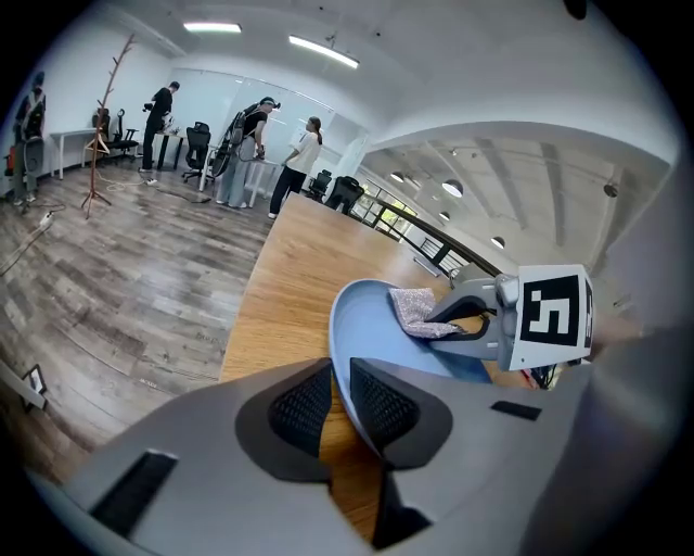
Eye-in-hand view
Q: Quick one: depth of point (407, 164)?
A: Close to 5.435 metres.
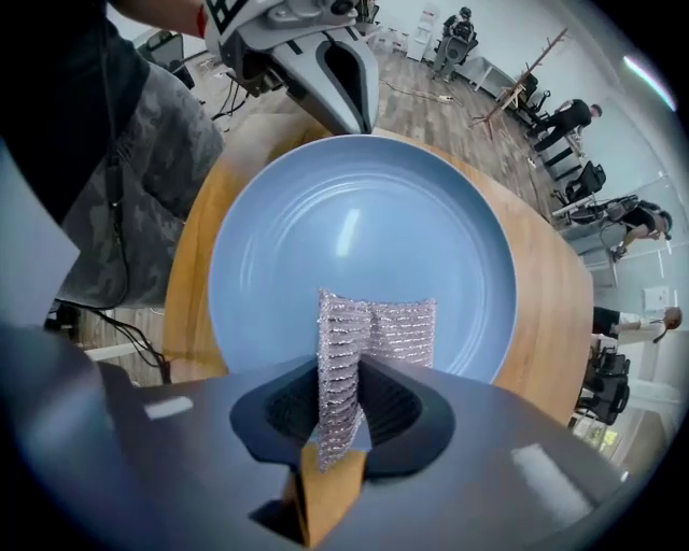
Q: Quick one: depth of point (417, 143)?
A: Close to 0.163 metres.
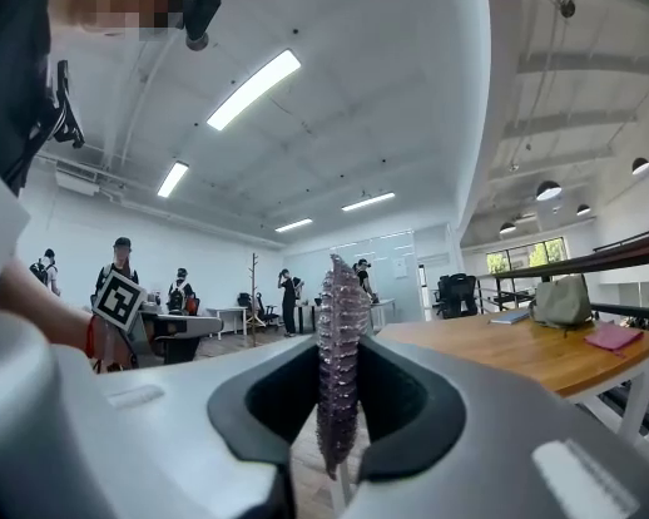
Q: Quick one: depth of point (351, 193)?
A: Close to 4.975 metres.
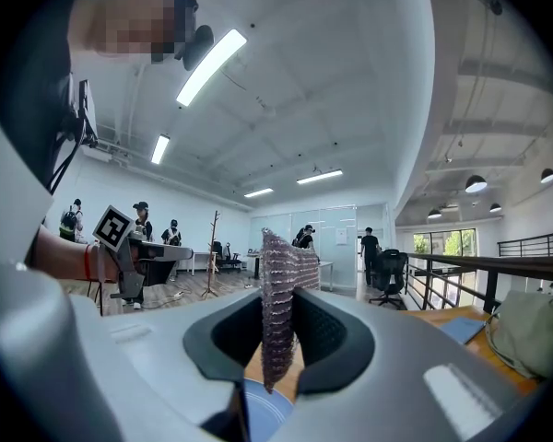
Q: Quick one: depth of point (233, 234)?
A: Close to 5.585 metres.
